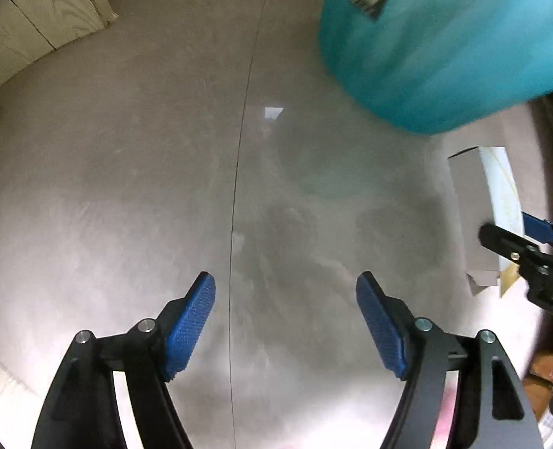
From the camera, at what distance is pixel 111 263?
171 millimetres

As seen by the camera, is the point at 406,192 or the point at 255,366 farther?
the point at 406,192

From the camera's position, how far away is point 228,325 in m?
0.18

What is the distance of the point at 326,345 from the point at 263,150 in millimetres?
172

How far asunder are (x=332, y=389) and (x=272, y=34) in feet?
1.18

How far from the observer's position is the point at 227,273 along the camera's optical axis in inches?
7.12

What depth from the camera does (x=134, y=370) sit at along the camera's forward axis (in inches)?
2.03

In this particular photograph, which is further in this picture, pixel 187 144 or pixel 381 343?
pixel 187 144

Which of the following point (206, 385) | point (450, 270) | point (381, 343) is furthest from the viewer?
point (450, 270)

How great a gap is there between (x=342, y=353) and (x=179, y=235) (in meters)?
0.17

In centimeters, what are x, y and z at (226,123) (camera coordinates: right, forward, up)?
(-4.2, 18.6, 8.4)

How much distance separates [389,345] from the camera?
0.07m

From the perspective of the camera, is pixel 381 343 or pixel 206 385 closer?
pixel 381 343

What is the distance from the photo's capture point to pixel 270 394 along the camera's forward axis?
177 mm

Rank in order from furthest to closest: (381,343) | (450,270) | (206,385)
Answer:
(450,270), (206,385), (381,343)

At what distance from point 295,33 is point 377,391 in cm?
38.6

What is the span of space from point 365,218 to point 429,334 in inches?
5.53

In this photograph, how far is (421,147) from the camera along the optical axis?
0.20 meters

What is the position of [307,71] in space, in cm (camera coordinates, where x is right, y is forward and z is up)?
(2.8, 19.7, 14.6)

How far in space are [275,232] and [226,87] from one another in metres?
0.14

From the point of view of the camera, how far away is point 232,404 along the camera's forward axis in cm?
17.3

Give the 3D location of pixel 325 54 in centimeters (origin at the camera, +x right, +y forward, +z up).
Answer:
(4.6, 18.9, 16.5)

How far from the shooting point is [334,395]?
18.3cm
